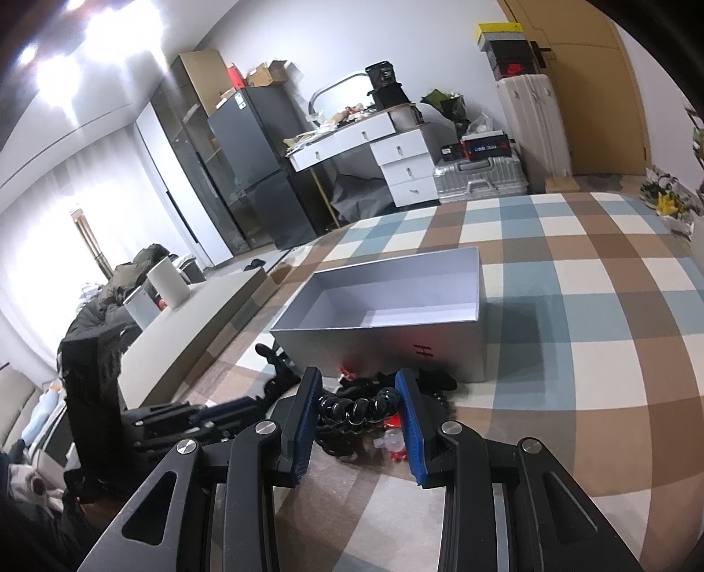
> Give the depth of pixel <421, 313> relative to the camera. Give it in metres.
Somewhere near 0.276 m.
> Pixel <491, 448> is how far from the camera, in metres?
That's 0.069 m.
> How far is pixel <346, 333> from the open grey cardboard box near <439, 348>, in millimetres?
Roughly 70 mm in a straight line.
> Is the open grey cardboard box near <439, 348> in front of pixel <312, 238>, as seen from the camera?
yes
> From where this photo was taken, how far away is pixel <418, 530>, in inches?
4.7 in or so.
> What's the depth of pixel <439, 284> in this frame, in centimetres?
The camera is 25.7 cm from pixel <439, 284>.
